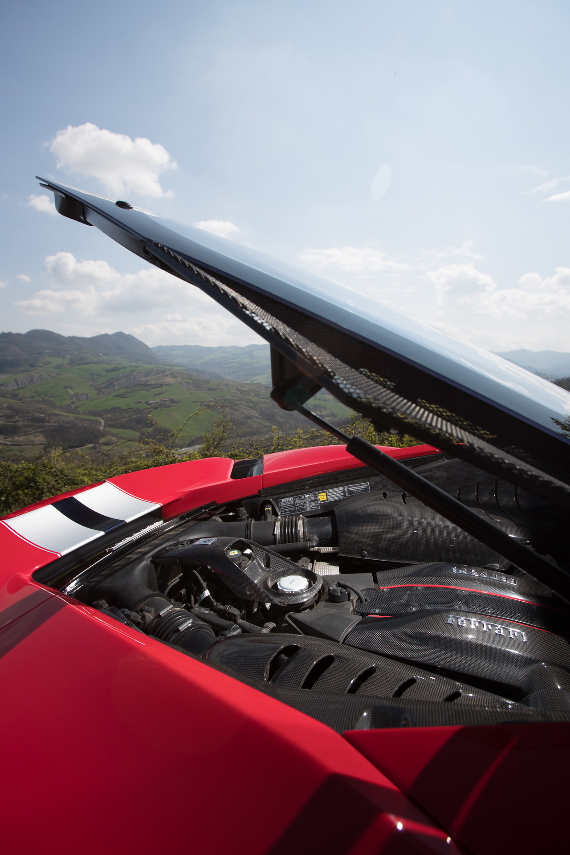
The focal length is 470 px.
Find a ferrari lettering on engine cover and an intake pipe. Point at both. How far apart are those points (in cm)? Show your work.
Ferrari lettering on engine cover: at (487, 627), depth ≈ 74.1 cm
Intake pipe: at (274, 531), depth ≈ 108.7 cm
Difference across the image ≈ 35.0 cm
Depth difference = 108.7 - 74.1 = 34.6 cm
Straight-line distance = √(difference across the image² + depth difference²) = √(35.0² + 34.6²) = 49.2 cm
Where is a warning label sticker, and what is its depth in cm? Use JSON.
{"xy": [319, 498], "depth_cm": 120.6}
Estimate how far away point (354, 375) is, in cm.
49.4
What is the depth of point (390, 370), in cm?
49.8
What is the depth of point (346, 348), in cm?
51.1
